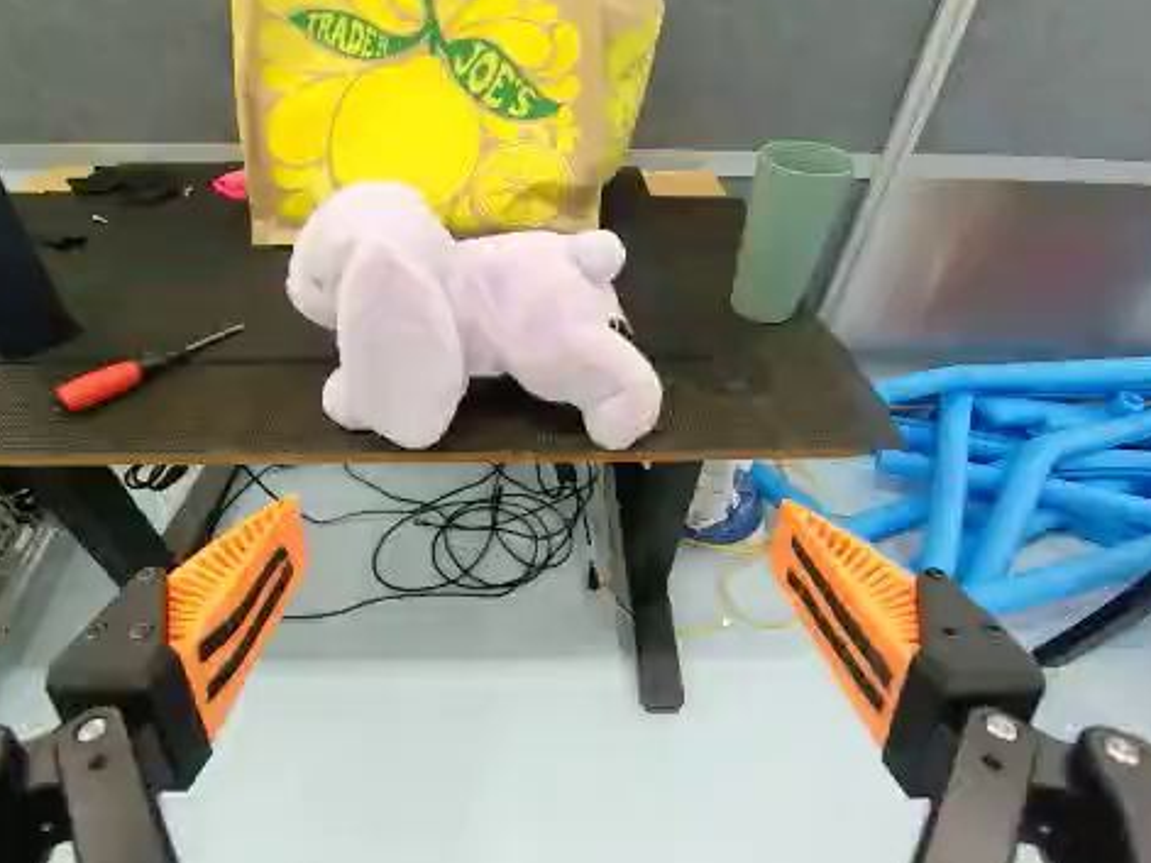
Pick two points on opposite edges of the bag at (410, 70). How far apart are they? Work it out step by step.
True span: about 44.8 cm
Opposite edges: (236, 75), (651, 65)
Span in the image = sqrt((651 - 236)^2 + (75 - 65)^2) = 415 px
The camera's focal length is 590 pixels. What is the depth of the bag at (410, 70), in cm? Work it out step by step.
Depth = focal length * true span / span in the image = 590 * 44.8 / 415 = 63.7 cm
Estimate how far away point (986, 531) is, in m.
1.005
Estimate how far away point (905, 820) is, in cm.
80.1
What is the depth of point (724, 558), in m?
1.097
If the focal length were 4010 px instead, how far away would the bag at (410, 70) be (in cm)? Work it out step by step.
Depth = focal length * true span / span in the image = 4010 * 44.8 / 415 = 432.9 cm
